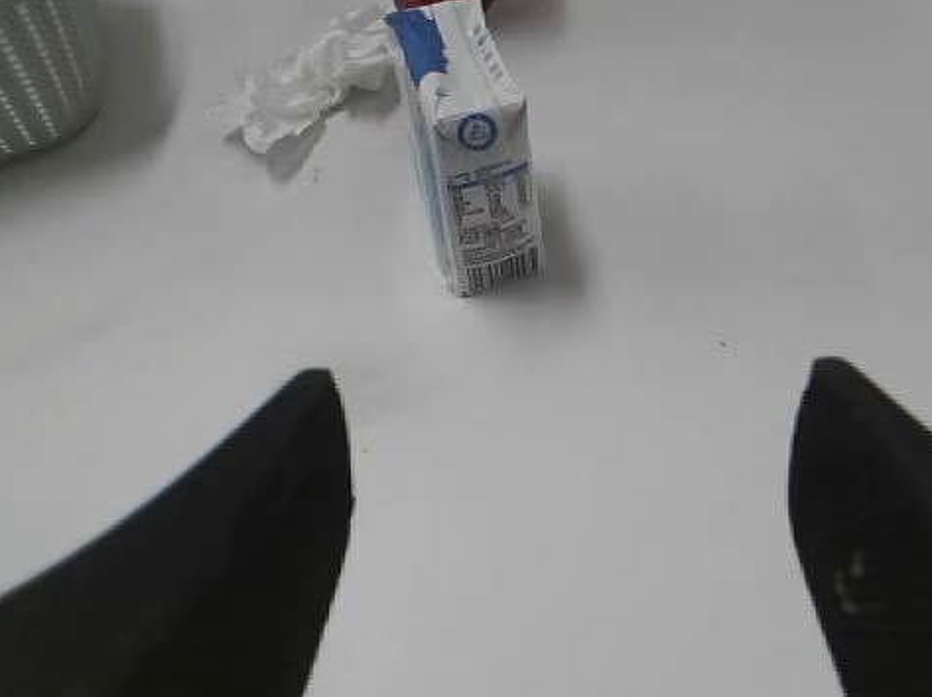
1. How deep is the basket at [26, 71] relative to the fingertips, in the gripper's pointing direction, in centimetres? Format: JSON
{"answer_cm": 29.3}
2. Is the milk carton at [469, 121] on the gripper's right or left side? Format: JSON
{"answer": "left"}
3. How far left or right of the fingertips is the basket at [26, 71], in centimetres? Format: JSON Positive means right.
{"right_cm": -21.6}
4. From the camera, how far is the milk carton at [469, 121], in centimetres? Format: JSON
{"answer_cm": 32.4}
